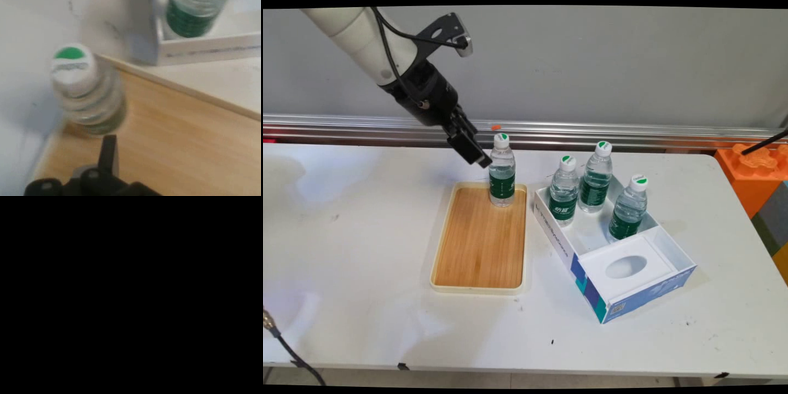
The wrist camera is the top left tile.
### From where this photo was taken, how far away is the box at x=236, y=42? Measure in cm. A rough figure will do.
around 38 centimeters

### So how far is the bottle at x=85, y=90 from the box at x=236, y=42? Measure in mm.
around 197 millimeters

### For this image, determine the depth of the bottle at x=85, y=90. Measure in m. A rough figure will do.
around 0.26 meters

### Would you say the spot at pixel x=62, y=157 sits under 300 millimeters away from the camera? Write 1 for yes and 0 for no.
0

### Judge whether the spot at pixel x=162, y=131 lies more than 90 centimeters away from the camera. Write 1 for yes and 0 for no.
0

